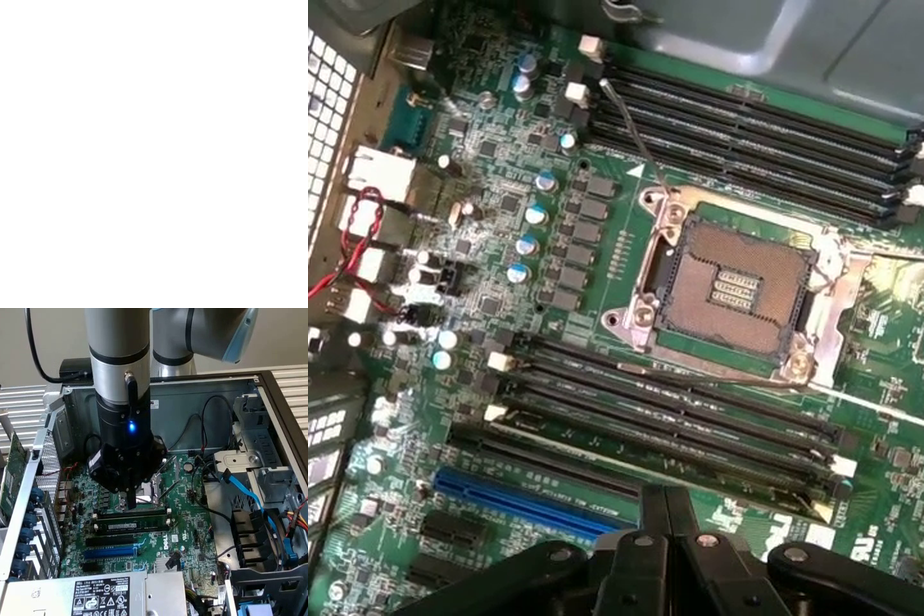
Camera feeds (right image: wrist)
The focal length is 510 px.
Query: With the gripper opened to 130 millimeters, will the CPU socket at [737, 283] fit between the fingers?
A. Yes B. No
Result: A.
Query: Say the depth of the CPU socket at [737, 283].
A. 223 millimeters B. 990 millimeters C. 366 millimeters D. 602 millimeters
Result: A.
